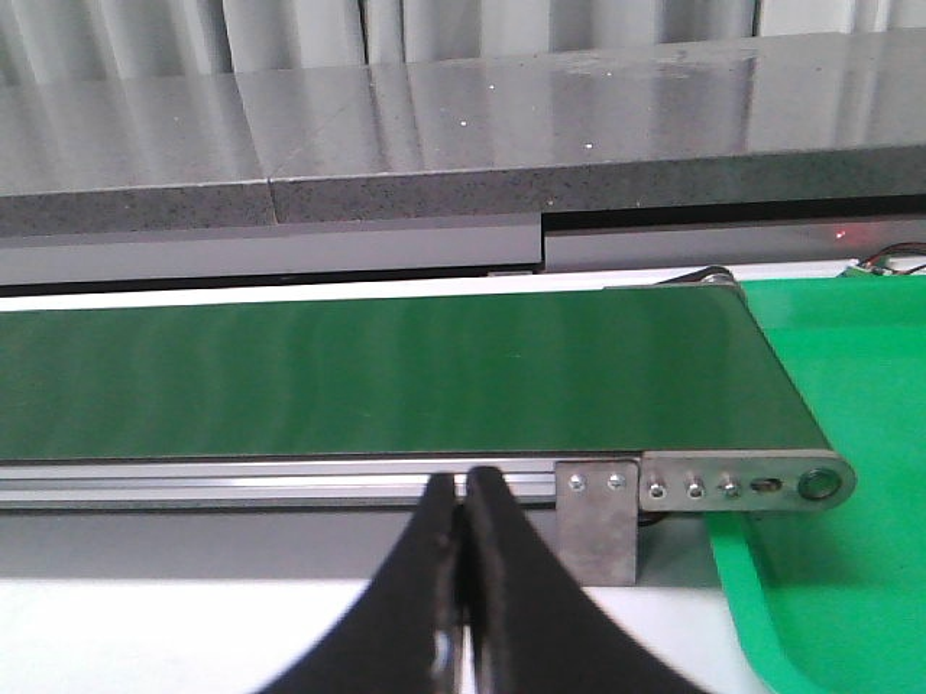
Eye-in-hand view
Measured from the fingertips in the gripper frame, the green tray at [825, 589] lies 15.0 centimetres to the right, 13.7 centimetres down and 14.8 centimetres forward.
